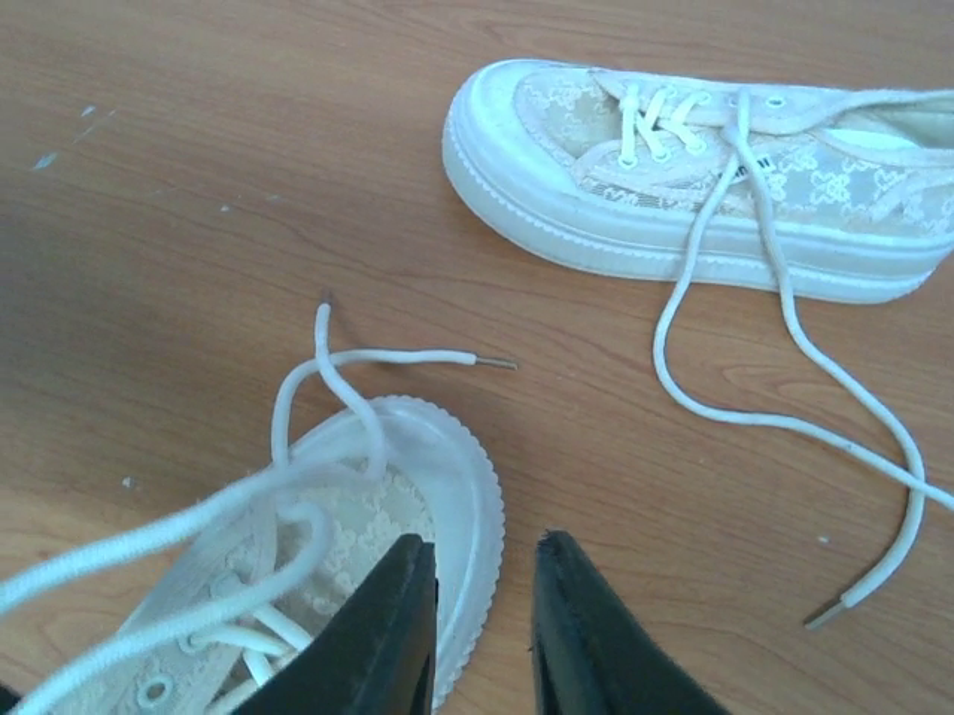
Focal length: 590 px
What's the forward offset of the shoe @ <289, 536> from the fingertips along the tool axis, in cm? Answer in JSON.
Answer:
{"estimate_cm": 7.7}
Could you work out how far sideways the hand has to go to line up with the shoe @ <289, 536>, in cm? Answer in JSON. Positive means right.
Answer:
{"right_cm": -6.5}
